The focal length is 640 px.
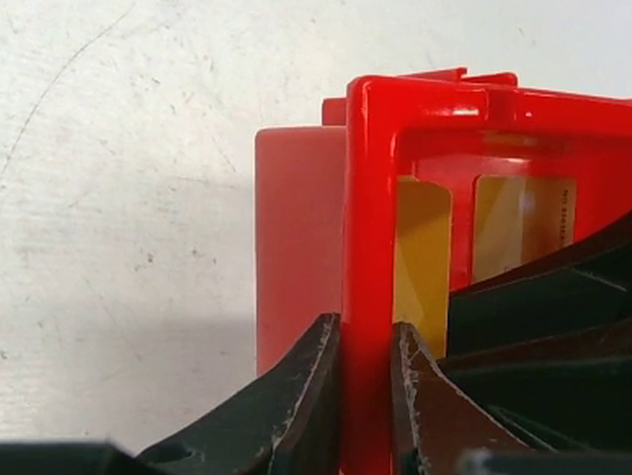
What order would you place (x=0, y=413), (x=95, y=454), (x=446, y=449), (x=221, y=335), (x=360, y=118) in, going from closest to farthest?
1. (x=95, y=454)
2. (x=446, y=449)
3. (x=360, y=118)
4. (x=0, y=413)
5. (x=221, y=335)

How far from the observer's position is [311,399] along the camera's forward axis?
0.314ft

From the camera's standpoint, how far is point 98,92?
351 millimetres

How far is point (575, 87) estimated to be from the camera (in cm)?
61.9

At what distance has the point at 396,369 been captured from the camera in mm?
108

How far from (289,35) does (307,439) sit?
38.6 cm

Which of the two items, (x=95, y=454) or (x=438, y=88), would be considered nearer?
(x=95, y=454)

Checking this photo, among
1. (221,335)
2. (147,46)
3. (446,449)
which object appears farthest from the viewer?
(147,46)

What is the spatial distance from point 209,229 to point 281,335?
0.543ft

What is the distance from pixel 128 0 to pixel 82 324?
0.623ft

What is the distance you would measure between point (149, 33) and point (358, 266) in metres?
0.302

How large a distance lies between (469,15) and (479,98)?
0.472 m

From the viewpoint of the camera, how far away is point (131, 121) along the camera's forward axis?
1.161 feet

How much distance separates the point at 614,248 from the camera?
0.162 meters

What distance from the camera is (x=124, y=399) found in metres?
0.300

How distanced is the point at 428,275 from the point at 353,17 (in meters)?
0.357

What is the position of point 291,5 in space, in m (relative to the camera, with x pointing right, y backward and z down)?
(-0.016, -0.449, -0.158)

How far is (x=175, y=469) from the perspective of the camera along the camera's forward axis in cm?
6.7

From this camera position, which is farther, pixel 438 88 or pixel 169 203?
pixel 169 203

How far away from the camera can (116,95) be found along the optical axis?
35.5cm

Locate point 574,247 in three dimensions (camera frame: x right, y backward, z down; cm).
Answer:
(7.3, -17.4, 0.3)

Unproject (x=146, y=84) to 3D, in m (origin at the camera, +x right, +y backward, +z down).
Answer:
(-0.092, -0.367, -0.084)

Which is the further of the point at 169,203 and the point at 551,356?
the point at 169,203
